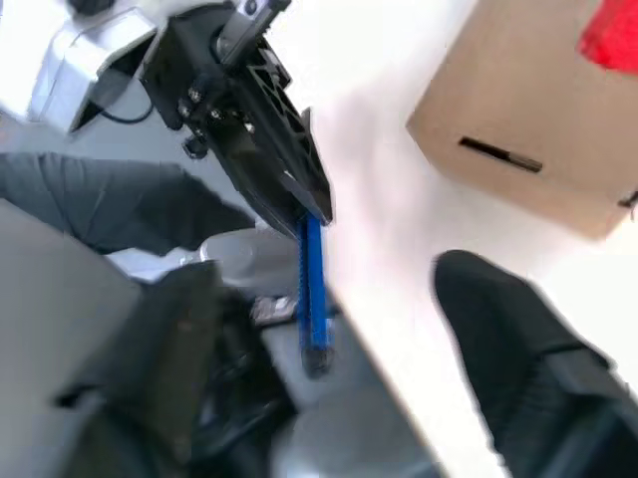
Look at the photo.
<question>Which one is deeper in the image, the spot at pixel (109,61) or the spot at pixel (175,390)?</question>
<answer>The spot at pixel (109,61).</answer>
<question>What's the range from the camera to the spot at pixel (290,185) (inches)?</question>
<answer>6.6 in.</answer>
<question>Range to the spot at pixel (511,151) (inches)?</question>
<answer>Roughly 6.3 in from the viewpoint.</answer>
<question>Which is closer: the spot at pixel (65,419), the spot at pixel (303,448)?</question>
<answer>The spot at pixel (65,419) is nearer.</answer>
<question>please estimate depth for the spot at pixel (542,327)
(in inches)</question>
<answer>Roughly 2.7 in from the viewpoint.</answer>
